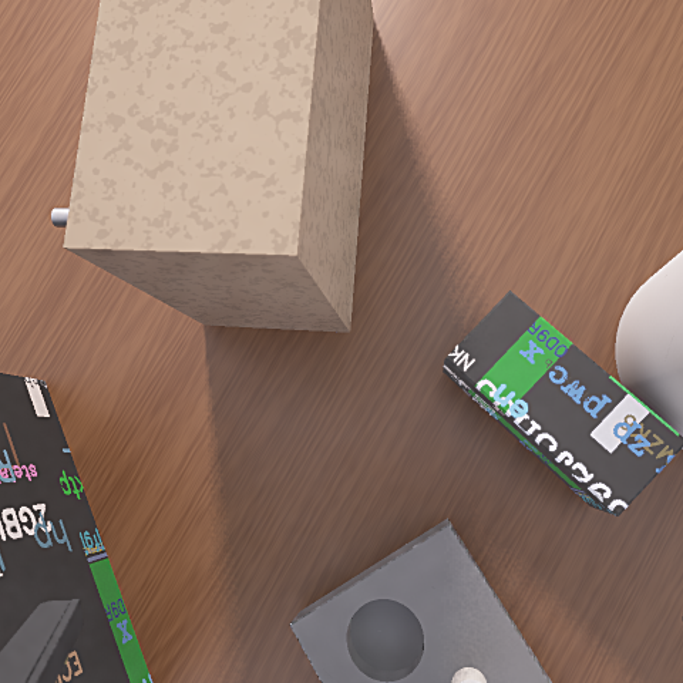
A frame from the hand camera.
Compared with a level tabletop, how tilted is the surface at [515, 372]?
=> 0°
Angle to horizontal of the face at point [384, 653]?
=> 0°
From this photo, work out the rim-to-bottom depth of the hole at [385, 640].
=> 1.0 cm
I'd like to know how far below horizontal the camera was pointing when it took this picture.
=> 78°
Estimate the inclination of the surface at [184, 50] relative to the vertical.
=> 90°
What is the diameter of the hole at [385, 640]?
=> 2.4 cm
